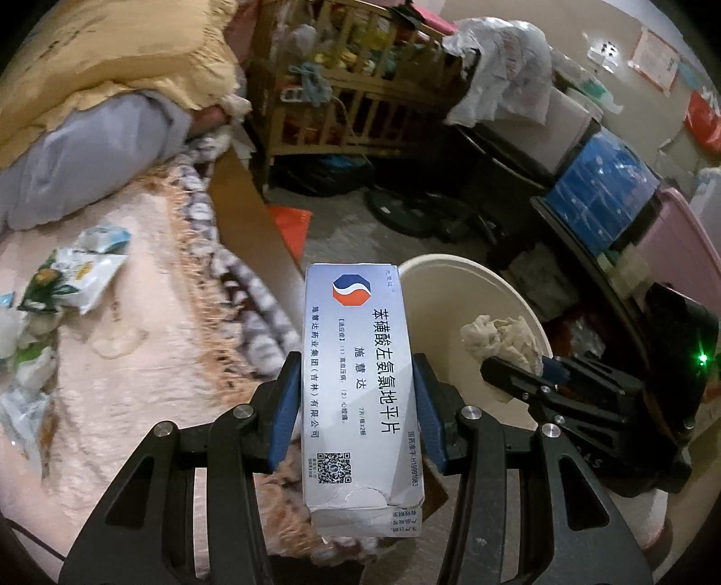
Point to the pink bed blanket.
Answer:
[112, 383]

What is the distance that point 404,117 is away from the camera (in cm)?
98.1

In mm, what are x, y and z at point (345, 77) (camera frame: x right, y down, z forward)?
(-38, -735, 730)

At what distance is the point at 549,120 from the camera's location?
712 millimetres

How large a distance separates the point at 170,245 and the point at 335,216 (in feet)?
2.918

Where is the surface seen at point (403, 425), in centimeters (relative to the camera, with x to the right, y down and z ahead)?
(1.8, 5.1, 9.9)

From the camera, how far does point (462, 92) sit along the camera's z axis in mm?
721

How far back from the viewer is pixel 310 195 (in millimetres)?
1102

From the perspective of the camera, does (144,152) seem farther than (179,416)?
Yes

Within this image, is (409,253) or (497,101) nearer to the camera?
(497,101)

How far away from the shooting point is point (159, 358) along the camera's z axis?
176 millimetres

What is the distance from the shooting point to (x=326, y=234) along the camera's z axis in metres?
0.999

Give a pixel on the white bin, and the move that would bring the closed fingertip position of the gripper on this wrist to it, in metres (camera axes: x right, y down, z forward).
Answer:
[473,288], offset (0.174, -0.043, 0.255)

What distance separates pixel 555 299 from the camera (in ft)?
2.577

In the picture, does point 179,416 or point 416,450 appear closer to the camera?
point 416,450

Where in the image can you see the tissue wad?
(500, 338)

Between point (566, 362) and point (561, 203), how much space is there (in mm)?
815

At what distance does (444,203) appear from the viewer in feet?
4.136

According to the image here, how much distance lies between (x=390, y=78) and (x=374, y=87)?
7.4cm

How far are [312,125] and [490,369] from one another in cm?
99.3

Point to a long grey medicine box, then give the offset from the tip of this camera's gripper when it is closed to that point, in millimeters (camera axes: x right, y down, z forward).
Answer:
(358, 360), offset (1, -8, -19)
